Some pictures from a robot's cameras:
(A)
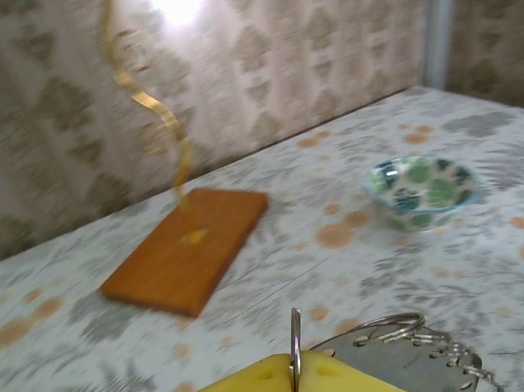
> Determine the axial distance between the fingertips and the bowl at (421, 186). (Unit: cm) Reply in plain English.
Approximately 39 centimetres.
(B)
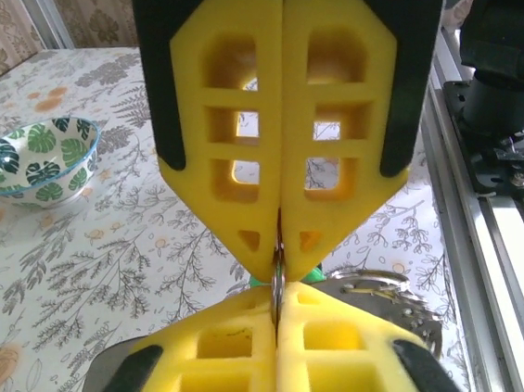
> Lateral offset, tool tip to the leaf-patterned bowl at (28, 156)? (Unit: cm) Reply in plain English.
27 centimetres to the left, more or less.
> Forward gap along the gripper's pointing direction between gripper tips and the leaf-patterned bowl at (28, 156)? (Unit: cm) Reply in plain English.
Roughly 29 centimetres.
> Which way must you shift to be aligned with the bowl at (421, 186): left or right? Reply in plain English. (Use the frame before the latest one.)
Should be right.
